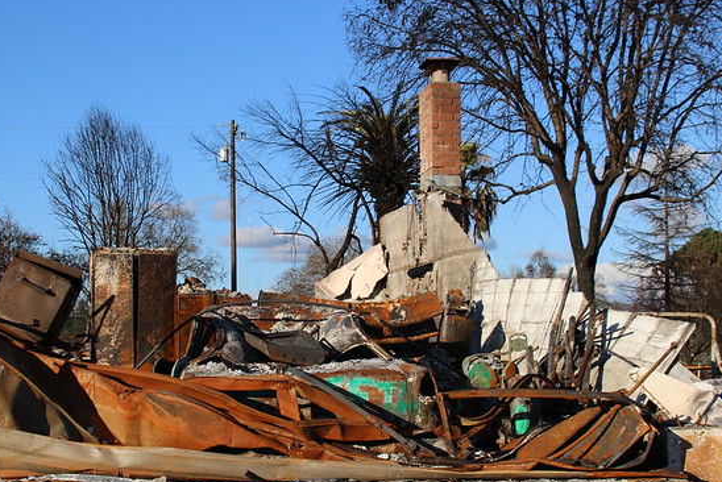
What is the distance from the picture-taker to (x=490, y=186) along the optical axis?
1509 cm

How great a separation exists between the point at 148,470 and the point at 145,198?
761 inches

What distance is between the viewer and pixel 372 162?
18.0 m

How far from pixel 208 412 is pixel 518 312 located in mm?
4409

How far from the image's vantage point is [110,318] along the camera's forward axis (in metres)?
8.50

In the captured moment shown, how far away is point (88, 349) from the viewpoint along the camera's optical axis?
866 cm

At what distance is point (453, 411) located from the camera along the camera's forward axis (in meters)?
7.24

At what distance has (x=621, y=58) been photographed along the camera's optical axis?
1434 centimetres

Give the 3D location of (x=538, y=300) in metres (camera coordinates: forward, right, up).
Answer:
(9.36, 1.94, -0.66)

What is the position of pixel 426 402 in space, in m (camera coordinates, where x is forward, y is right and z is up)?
(6.76, 0.52, -1.29)

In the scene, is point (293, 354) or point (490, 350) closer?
point (293, 354)

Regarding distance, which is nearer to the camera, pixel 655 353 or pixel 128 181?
pixel 655 353

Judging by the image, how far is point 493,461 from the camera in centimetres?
626

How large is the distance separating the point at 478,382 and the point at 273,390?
2150mm

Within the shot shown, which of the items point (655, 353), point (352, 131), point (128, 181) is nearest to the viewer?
point (655, 353)

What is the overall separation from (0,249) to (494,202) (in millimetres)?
15519

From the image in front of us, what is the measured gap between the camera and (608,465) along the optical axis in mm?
6348

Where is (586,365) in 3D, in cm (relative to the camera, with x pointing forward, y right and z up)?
(773, 204, -113)

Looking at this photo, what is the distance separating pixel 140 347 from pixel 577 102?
362 inches

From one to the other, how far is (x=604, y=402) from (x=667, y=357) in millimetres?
1642

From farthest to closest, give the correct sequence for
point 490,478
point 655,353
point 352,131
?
point 352,131, point 655,353, point 490,478

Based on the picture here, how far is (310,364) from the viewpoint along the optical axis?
7569mm

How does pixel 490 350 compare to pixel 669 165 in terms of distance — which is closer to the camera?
pixel 490 350
